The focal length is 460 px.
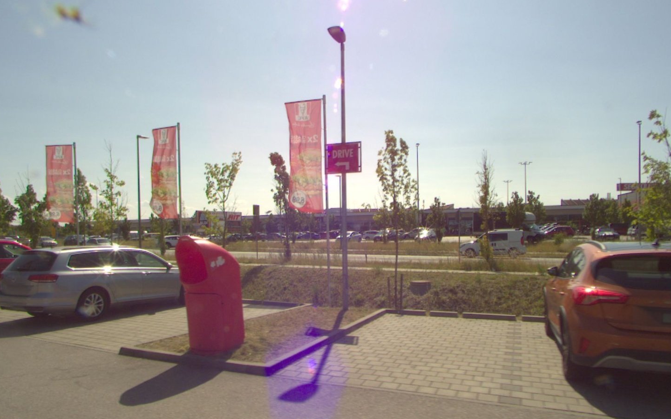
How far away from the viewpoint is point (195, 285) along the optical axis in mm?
5715

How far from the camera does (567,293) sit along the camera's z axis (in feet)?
17.9

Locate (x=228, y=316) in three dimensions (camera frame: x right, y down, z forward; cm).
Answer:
(-140, 135, 585)

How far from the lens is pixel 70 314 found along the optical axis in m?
9.56

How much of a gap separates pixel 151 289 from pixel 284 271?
10326 millimetres

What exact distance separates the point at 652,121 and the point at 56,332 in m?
14.6

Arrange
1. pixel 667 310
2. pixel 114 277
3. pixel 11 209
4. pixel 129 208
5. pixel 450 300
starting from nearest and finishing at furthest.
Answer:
pixel 667 310 → pixel 114 277 → pixel 450 300 → pixel 129 208 → pixel 11 209

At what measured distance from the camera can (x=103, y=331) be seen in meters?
7.68

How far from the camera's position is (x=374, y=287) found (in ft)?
56.0

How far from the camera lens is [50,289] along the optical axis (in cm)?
811

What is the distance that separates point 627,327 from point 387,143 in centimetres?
1026

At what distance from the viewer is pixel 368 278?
18.1 m

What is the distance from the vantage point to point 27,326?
26.8 ft

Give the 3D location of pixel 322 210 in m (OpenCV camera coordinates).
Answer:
(-0.47, 0.04, 16.66)

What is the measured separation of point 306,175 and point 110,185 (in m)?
10.2

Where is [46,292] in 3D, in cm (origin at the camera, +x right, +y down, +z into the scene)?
(-530, 145, 807)

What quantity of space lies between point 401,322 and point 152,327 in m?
4.66

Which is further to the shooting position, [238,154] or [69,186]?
[69,186]

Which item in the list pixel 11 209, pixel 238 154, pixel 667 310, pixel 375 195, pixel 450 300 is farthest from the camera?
pixel 11 209

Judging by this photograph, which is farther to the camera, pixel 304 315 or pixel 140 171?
pixel 140 171

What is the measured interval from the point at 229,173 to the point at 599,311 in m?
15.0

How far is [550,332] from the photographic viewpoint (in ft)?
24.6

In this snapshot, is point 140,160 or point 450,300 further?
point 140,160
